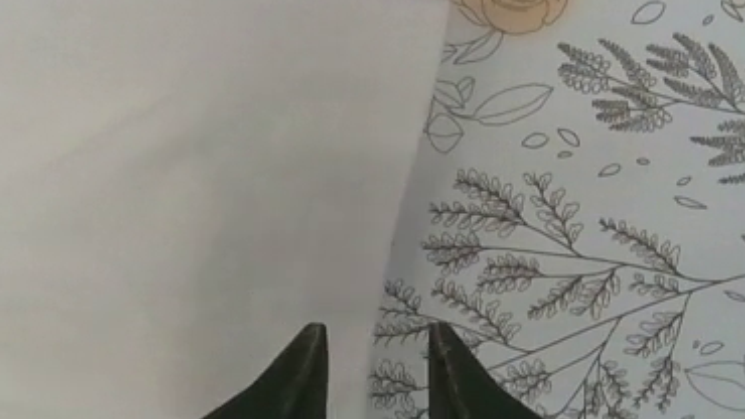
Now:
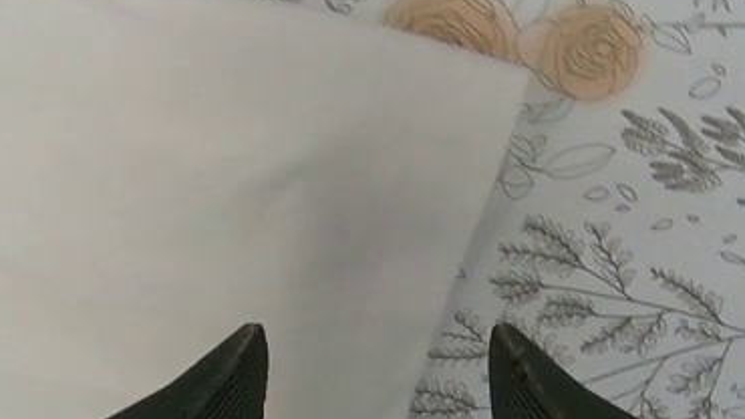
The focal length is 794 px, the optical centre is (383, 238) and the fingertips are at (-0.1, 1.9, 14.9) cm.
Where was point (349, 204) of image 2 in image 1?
[258, 172]
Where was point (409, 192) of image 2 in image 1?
[325, 153]
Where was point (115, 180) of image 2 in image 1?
out of view
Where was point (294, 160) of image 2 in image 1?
[191, 126]
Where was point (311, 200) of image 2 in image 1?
[215, 172]
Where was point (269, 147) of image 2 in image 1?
[158, 112]
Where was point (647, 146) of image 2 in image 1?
[588, 82]
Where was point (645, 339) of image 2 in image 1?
[598, 298]
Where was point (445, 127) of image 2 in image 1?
[360, 75]
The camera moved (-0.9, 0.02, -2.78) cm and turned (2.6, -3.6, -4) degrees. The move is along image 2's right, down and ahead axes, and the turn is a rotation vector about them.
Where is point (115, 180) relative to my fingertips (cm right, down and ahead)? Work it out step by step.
In image 1: out of view, so can't triangulate
Depth ≈ 23.2 cm
Right of the camera = (x − centre x) × depth ÷ focal length = (115 − 383) × 23.2 ÷ 794 = -7.8 cm
Down from the camera = (y − centre y) × depth ÷ focal length = (180 − 238) × 23.2 ÷ 794 = -1.7 cm
From the fingertips = (right, down, depth) − fingertips = (-7.8, -1.7, 23.2) − (-0.1, 1.9, 14.9) = (-7.7, -3.6, 8.3) cm
Between the fingers? no
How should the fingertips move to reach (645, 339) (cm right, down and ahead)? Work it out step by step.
In image 1: (598, 298)
Lens distortion: small
Without the rotation = (598, 298) rotated by (-2.6, 3.6, 4) degrees = (648, 353)
Disparity in y = 353 − 339 = 14 px
Pixels from centre = 353 − 238 = 115 px
Depth = (focal length × move down − pixels from centre × move ahead) ÷ disparity = (794 × 0.02 − 115 × (-2.78)) ÷ 14 = (15.88 − (-319.7)) ÷ 14 = 335.58 ÷ 14 = 24.0 cm
Right of the camera = (x − centre x) × depth ÷ focal length = (645 − 383) × 24.0 ÷ 794 = 7.9 cm
Down from the camera = (y − centre y) × depth ÷ focal length = (339 − 238) × 24.0 ÷ 794 = 3.1 cm
From the fingertips = (right, down, depth) − fingertips = (7.9, 3.1, 24.0) − (-0.1, 1.9, 14.9) = (8.0, 1.2, 9.1) cm
Between the fingers? no
